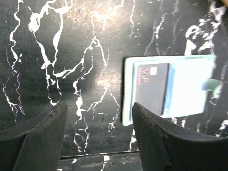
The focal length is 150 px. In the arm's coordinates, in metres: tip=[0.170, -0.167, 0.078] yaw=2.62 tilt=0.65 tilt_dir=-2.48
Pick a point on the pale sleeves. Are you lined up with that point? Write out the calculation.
Pale sleeves: pixel (188, 87)
Going straight down, the gripper lands at: (86, 87)
Error right in the image ≈ 0.165 m
Error up in the image ≈ -0.011 m
Image right, in the arm's axes = (cos(yaw), sin(yaw)) = (cos(2.62), sin(2.62)) = (-0.867, 0.498)
Image up, in the arm's axes = (-sin(yaw), cos(yaw)) = (-0.498, -0.867)
Move = error right * image right + error up * image up = 0.165 * (-0.867, 0.498) + (-0.011) * (-0.498, -0.867) = (-0.138, 0.092) m
Target = tip + move = (0.170, -0.167) + (-0.138, 0.092) = (0.032, -0.075) m
Length of the move = sqrt((-0.138)^2 + 0.092^2) = 0.166 m
Lined up (within 0.02 m)? 0.166 >= 0.02, so no
